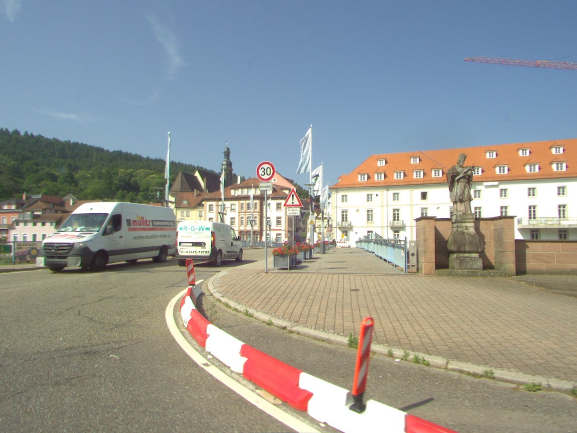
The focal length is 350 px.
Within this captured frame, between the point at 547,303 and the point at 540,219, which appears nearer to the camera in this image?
the point at 547,303

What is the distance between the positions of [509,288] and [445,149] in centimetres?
6410

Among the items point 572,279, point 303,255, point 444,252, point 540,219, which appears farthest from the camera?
point 540,219

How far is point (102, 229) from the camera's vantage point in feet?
42.1

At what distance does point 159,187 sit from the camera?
24.7 m

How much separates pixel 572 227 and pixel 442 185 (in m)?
18.1

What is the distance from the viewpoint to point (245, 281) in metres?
9.14

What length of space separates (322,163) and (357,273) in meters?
27.4

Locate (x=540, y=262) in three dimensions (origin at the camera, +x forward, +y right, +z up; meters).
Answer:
(10.32, 7.25, -1.27)

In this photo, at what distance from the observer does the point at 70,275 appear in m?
10.9

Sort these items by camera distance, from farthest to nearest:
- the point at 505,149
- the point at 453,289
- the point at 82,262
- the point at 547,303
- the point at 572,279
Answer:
the point at 505,149, the point at 82,262, the point at 572,279, the point at 453,289, the point at 547,303

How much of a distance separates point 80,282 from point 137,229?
17.9ft

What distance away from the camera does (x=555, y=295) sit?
800cm

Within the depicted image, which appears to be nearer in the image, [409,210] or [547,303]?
[547,303]

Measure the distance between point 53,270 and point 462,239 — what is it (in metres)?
13.7

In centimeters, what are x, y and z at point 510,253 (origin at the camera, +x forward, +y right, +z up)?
(985, 611, -97)

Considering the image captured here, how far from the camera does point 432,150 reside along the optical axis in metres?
67.3

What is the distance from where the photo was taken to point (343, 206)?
2545 inches

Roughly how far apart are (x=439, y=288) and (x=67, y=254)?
11.6 metres

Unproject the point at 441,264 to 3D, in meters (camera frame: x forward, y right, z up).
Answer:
(10.87, 4.67, -1.41)

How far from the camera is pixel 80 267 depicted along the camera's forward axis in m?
13.7

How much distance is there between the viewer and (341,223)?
6462 cm

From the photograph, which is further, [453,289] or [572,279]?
[572,279]
